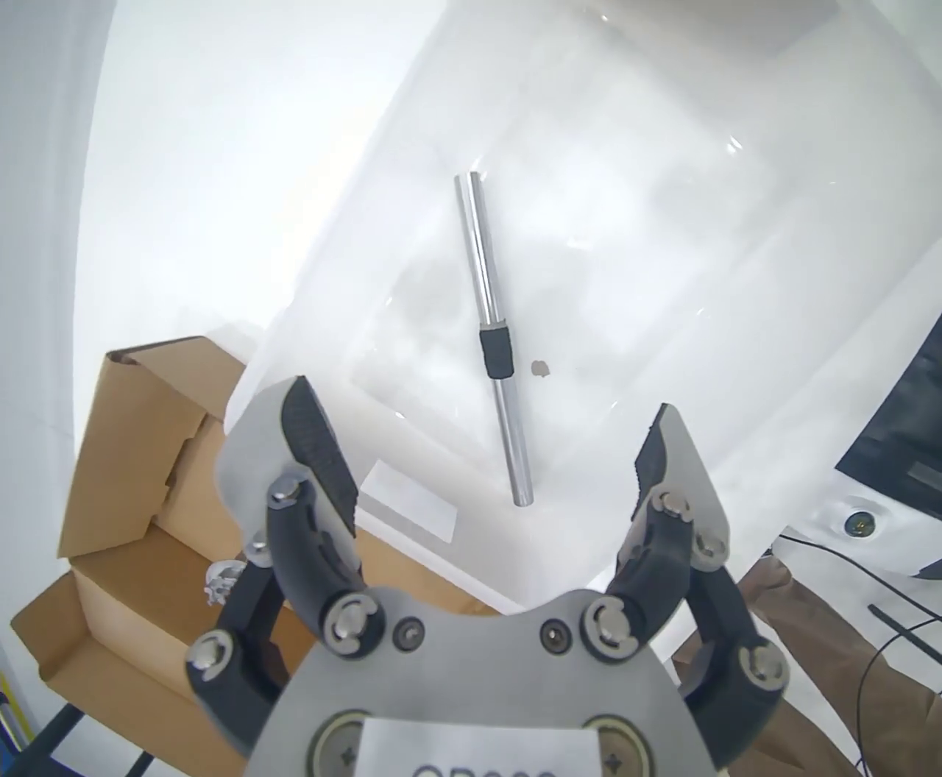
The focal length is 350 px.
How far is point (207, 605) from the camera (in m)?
0.295
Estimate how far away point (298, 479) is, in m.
0.084
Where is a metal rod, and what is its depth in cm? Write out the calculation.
Pixel: (486, 294)
Edges: (465, 176), (525, 506)
Span in pixels = √((525 − 465)² + (506 − 176)²) = 335 px
True span ≈ 22.5 cm
Distance from the camera = focal length × true span ÷ span in pixels = 350 × 22.5 ÷ 335 = 23.5 cm
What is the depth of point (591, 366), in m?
0.237
